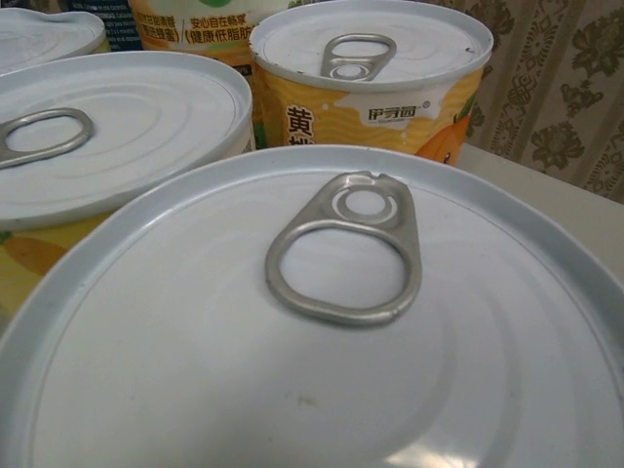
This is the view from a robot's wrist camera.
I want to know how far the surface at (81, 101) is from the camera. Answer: Around 9.0 centimetres.
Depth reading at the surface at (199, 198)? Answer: Around 6.4 centimetres.
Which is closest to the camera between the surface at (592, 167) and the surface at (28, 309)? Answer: The surface at (28, 309).
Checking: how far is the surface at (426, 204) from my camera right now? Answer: Around 6.3 centimetres.
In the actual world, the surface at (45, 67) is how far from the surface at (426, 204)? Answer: Around 10.3 centimetres.
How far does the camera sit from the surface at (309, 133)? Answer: Around 10.8 centimetres.
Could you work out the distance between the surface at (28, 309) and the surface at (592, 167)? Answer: Around 63.3 centimetres.
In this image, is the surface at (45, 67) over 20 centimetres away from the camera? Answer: No.
